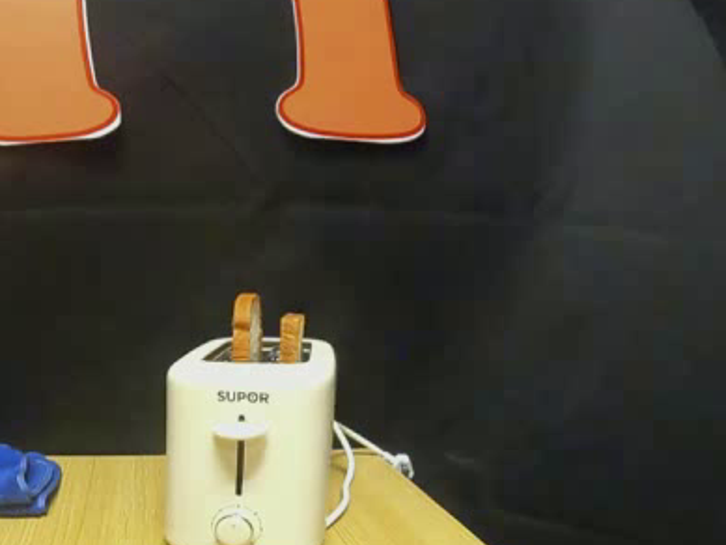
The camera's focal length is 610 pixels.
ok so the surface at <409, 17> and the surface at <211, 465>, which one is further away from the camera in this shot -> the surface at <409, 17>
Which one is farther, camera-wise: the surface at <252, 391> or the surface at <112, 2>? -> the surface at <112, 2>
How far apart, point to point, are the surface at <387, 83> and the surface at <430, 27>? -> 9.8 cm
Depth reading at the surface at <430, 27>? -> 58.8 cm
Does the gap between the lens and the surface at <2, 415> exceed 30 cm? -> yes
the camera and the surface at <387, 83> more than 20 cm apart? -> yes
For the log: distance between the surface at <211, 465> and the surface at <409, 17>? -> 52.4 cm
